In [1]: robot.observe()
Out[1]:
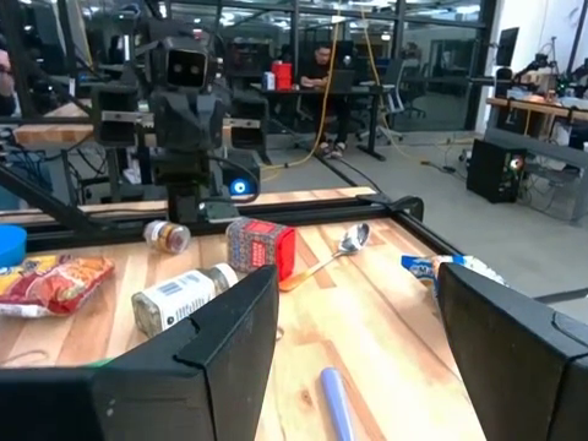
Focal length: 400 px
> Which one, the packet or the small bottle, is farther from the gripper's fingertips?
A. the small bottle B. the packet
B. the packet
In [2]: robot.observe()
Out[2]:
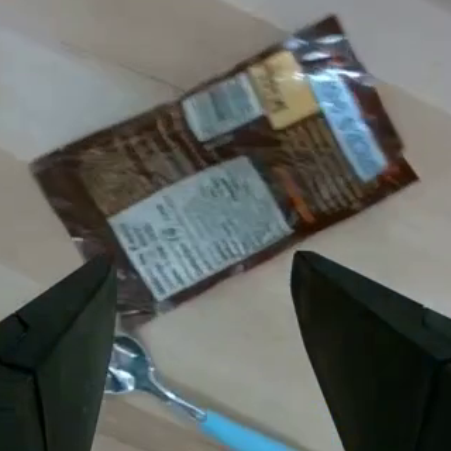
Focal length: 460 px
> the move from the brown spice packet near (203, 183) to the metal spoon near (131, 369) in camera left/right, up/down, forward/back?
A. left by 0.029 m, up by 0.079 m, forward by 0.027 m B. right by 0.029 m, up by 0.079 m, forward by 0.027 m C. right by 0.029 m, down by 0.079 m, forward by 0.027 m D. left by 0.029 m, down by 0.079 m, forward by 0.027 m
D. left by 0.029 m, down by 0.079 m, forward by 0.027 m
